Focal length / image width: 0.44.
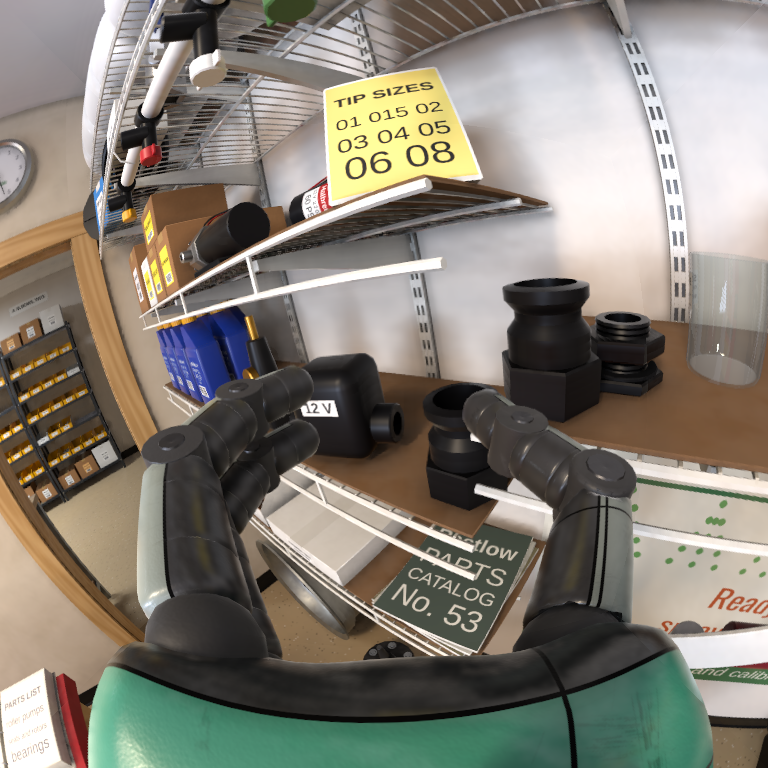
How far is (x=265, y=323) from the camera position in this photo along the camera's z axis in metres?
0.988

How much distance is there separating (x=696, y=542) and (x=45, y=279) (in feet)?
16.805

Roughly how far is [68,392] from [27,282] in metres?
1.501

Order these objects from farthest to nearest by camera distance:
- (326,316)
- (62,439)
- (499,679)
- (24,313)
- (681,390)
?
(62,439) > (24,313) > (326,316) > (681,390) > (499,679)

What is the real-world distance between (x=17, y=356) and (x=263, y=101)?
4.489 metres

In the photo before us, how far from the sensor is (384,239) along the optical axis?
0.483m

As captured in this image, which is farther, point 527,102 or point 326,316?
point 326,316

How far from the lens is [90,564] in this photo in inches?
68.18

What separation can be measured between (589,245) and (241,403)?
452 millimetres

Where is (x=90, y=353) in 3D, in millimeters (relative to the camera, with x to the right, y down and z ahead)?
(-3720, -387, 3095)

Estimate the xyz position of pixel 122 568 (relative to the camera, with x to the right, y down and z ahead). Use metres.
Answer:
(-1.991, 1.405, 1.729)

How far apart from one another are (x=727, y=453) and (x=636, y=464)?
0.060 m

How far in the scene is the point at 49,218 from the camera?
689 mm

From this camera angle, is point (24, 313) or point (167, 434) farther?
point (24, 313)

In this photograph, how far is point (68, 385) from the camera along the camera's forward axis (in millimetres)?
2892

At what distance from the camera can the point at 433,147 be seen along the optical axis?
0.662 ft

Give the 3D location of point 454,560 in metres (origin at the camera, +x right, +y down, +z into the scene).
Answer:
(0.137, 0.342, 0.580)

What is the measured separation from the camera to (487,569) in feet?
1.772

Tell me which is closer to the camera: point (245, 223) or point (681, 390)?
point (681, 390)

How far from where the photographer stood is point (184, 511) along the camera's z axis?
5.0 cm

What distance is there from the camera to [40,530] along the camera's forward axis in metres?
0.748

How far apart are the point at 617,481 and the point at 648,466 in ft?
0.346

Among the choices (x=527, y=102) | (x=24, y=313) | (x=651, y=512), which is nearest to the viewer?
(x=527, y=102)
